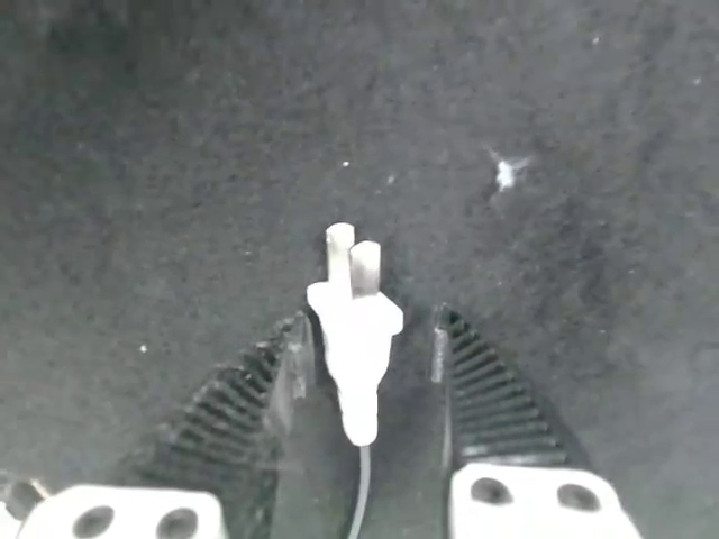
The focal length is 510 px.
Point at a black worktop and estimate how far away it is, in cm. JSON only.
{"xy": [170, 135], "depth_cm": 10.3}
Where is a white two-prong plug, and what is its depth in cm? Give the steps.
Pixel: (357, 338)
Endpoints: (323, 343), (403, 320)
Span in the image = √((403 - 323)² + (343 - 320)²) = 83 px
Actual span ≈ 2.0 cm
Depth = focal length · actual span / span in the image = 510 · 2.0 / 83 = 12.3 cm
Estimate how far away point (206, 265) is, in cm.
11.4
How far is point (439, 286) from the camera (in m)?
0.123
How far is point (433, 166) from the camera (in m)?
0.112
